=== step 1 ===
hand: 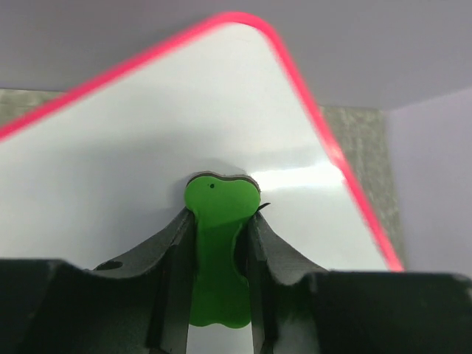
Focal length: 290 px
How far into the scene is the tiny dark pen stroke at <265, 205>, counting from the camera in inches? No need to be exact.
It's roughly 6 in from the lens.
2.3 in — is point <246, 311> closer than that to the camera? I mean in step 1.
no
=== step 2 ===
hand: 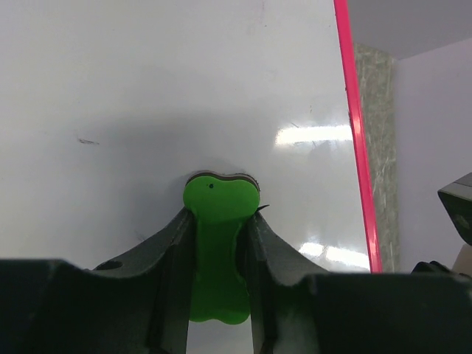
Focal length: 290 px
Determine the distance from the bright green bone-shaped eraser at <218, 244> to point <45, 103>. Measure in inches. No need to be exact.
The distance is about 4 in.
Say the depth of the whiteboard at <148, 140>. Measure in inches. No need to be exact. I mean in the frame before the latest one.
6 in from the camera.
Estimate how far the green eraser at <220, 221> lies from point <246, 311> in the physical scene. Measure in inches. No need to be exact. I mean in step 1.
Roughly 2 in in a straight line.
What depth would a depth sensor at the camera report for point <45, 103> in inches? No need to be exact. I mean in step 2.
Roughly 6 in from the viewpoint.
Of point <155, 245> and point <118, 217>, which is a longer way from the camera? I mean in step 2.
Point <118, 217> is farther.
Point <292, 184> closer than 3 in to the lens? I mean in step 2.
no
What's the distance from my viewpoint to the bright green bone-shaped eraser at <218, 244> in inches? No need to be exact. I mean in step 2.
It's 5 in away.
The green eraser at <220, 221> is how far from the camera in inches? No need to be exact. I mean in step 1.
Close to 5 in.
